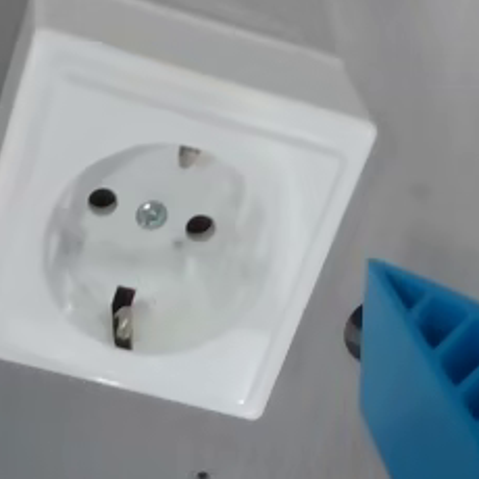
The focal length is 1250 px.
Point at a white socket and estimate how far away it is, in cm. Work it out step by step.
Pixel: (178, 155)
Edges: (110, 385), (215, 23)
Apparent span = √((215 − 110)² + (385 − 23)²) = 377 px
True span ≈ 7.4 cm
Depth = focal length × true span ÷ apparent span = 1250 × 7.4 ÷ 377 = 24.5 cm
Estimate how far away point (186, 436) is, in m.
0.294
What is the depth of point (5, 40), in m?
0.252
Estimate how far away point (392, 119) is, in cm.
26.3
